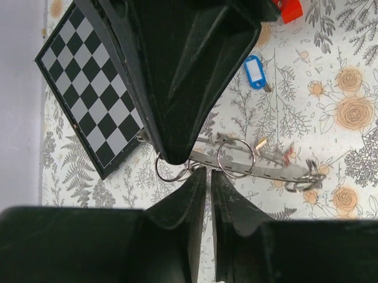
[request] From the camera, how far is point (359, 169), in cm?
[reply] I'd say 28.9 centimeters.
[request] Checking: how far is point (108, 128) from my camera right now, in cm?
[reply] That's 45.9 centimeters.
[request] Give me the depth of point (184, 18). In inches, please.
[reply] Maybe 4.1 inches.
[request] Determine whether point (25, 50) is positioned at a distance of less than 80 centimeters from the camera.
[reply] Yes.
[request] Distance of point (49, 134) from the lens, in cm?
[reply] It's 57.3 centimeters away.
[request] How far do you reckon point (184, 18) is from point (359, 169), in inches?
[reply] 11.4 inches or so.
